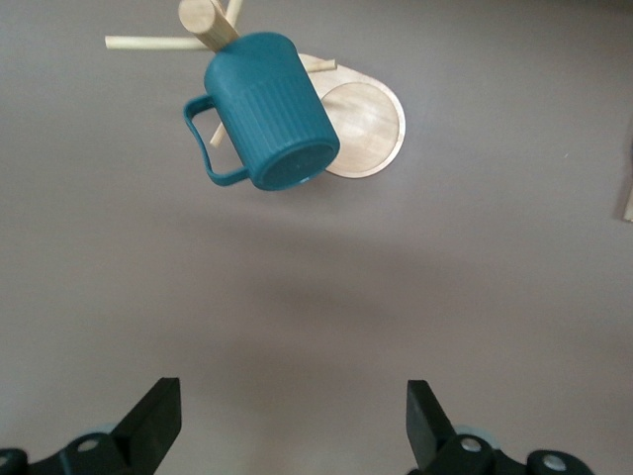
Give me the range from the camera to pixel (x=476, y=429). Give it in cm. 59.8 cm.
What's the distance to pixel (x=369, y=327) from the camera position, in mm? 580 mm.
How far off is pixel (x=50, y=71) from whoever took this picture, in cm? 54.2 cm.
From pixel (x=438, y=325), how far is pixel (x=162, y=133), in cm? 49.2 cm.
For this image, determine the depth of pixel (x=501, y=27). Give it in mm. 491 mm.
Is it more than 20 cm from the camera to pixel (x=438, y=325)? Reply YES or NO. YES.
